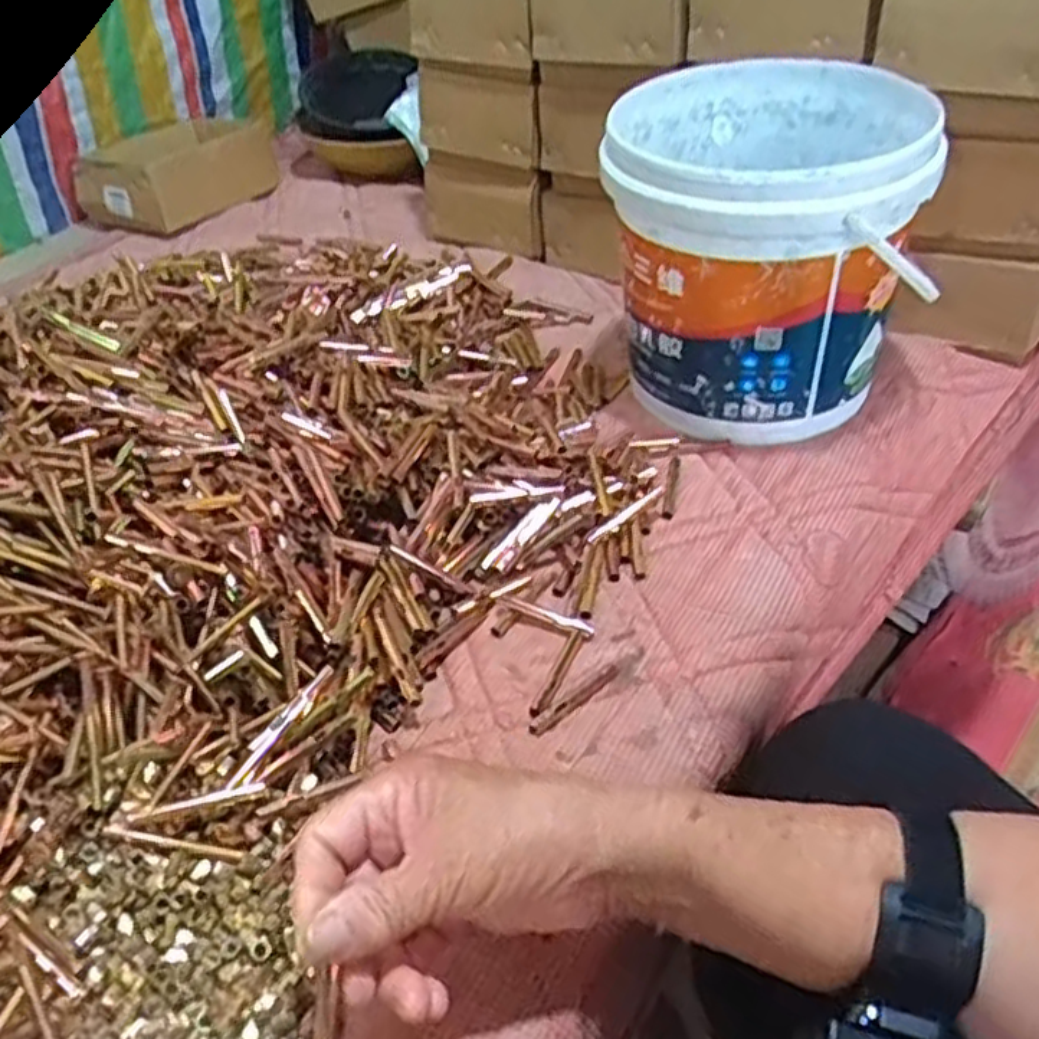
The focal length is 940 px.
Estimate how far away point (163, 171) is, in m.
1.021
